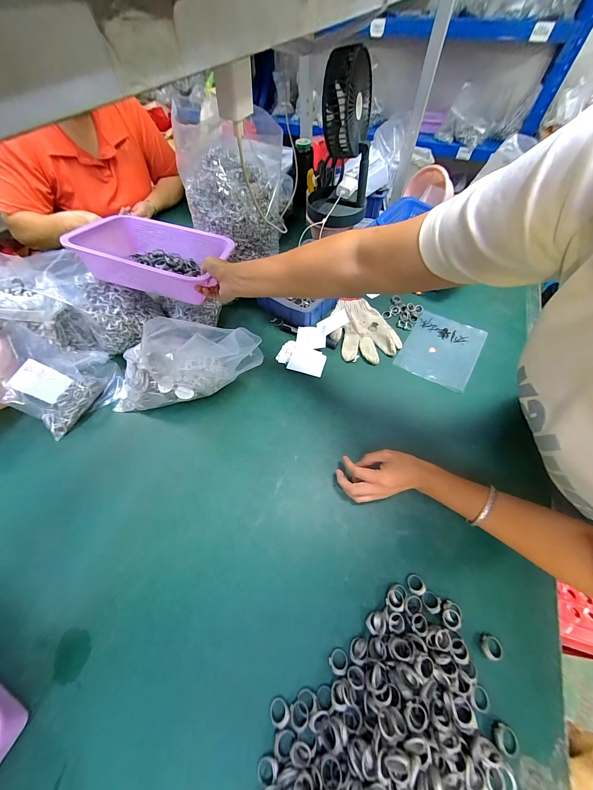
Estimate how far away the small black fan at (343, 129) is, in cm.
61.3
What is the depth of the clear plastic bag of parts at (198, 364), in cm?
49.1
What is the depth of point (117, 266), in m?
0.49
